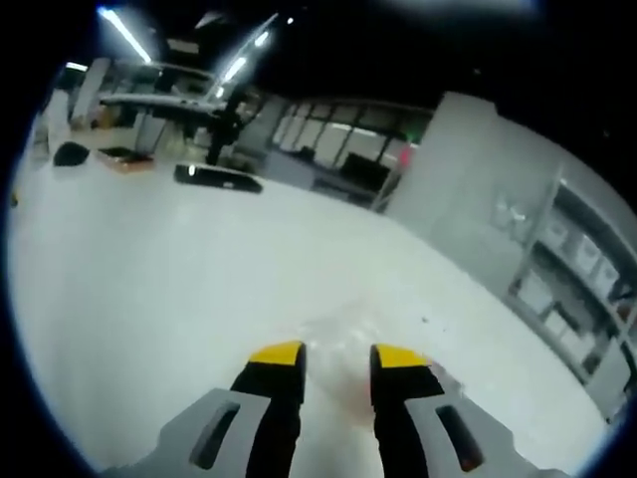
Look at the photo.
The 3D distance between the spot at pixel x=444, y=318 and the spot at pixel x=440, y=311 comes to two centimetres.
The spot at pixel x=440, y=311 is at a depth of twenty-eight centimetres.
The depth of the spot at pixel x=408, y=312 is twenty-three centimetres.
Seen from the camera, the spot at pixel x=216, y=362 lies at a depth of nine centimetres.
